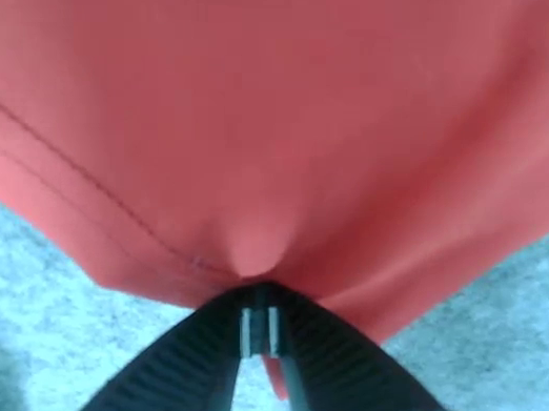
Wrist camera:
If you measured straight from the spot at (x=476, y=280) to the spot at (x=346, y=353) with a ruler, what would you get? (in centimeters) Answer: About 4.2 centimeters, straight-line.
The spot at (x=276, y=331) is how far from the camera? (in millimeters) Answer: The depth is 114 millimeters.
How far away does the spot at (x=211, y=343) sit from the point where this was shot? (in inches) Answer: Roughly 4.1 inches from the viewpoint.
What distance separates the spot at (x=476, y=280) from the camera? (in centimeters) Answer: Somewhere near 11.7 centimeters.
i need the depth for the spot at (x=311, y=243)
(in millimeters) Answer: It's 118 millimeters away.
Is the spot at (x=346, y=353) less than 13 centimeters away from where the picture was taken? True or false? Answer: true
